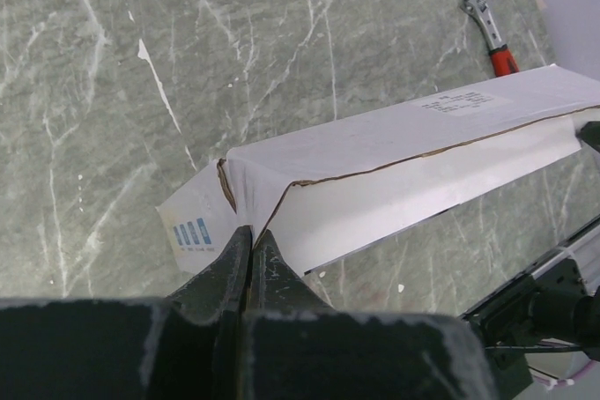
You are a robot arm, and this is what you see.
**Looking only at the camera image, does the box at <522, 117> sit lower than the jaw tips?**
No

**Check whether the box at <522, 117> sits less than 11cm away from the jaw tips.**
No

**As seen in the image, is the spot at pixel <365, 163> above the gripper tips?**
Yes

